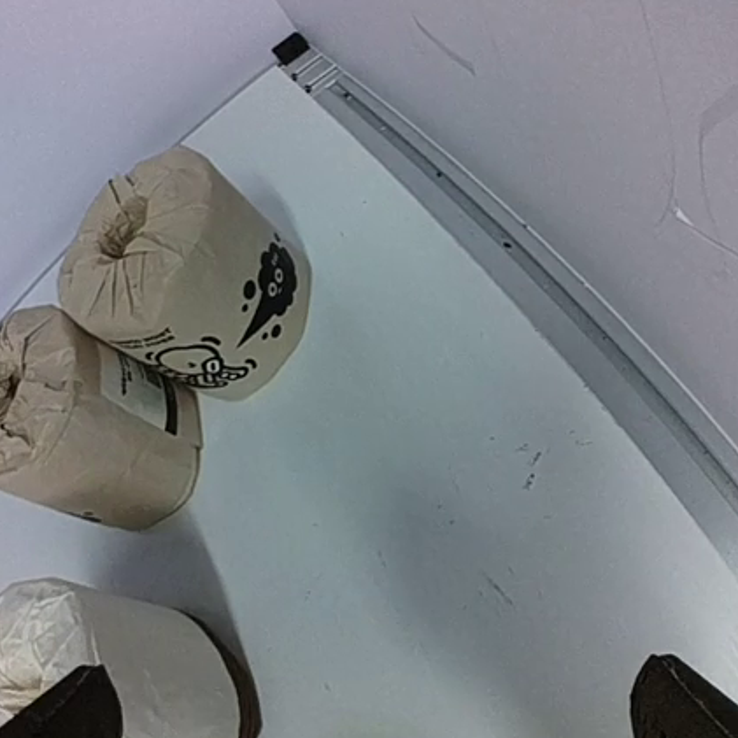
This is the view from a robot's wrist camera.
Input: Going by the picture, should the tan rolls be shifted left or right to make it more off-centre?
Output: left
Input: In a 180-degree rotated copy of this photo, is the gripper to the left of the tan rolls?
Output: yes
